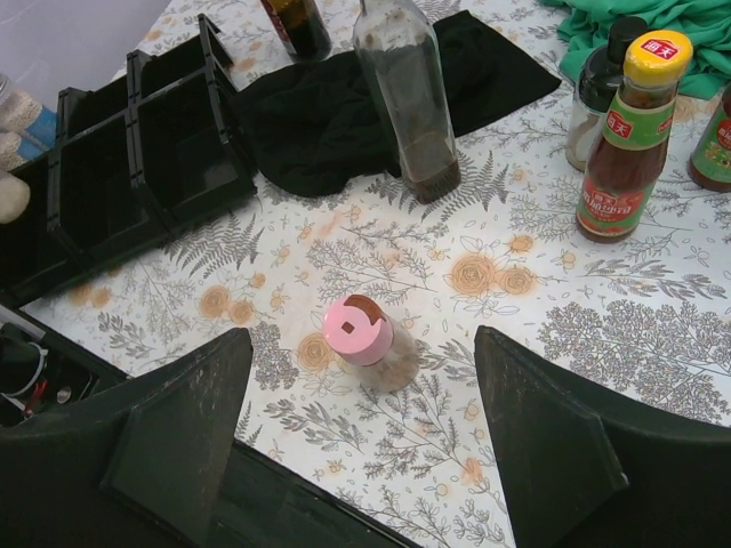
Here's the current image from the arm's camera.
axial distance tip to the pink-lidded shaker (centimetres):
9.2
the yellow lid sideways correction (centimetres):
16.6 to the right
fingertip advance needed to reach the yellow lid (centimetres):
17.7
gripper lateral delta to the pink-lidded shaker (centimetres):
0.7 to the right
